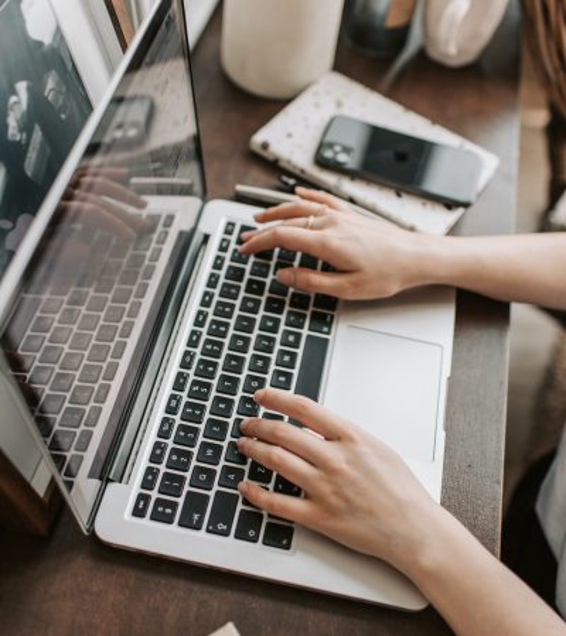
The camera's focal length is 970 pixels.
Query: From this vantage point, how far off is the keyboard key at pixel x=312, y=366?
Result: 28.6 inches.
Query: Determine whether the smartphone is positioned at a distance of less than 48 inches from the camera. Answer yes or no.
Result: Yes.
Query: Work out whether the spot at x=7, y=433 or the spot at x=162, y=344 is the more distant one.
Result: The spot at x=162, y=344.
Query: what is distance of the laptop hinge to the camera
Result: 27.9 inches.
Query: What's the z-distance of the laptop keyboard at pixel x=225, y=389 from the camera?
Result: 27.6 inches.
